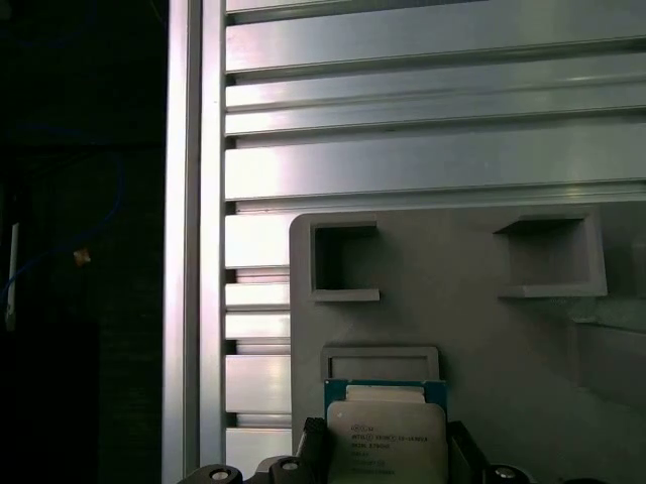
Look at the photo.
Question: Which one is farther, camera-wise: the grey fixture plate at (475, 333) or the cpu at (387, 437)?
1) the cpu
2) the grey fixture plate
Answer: 2

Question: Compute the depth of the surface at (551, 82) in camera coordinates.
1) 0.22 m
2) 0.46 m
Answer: 1

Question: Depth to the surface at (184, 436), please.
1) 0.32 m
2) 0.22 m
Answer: 2

